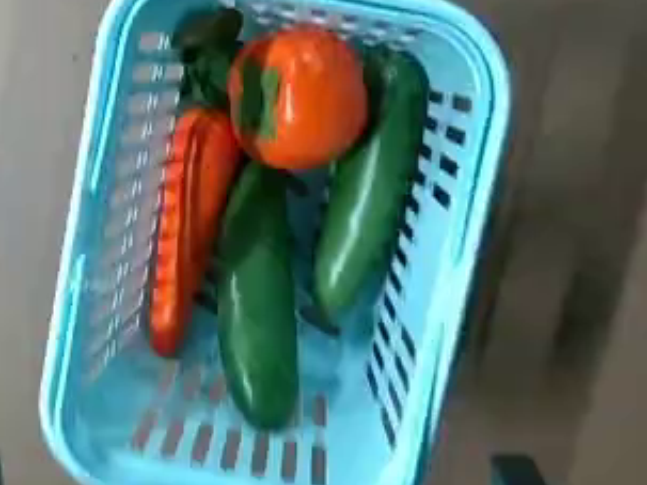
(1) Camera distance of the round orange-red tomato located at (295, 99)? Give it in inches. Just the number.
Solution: 17.8
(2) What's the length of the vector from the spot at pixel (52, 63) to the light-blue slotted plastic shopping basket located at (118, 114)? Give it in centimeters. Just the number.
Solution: 16.0
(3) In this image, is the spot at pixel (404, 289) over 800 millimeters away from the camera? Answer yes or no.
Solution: no
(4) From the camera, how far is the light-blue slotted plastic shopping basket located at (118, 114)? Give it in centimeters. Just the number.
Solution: 39.9
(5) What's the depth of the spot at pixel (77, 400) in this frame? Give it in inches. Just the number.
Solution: 17.4
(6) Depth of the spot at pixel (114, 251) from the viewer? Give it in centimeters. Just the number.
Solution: 45.2
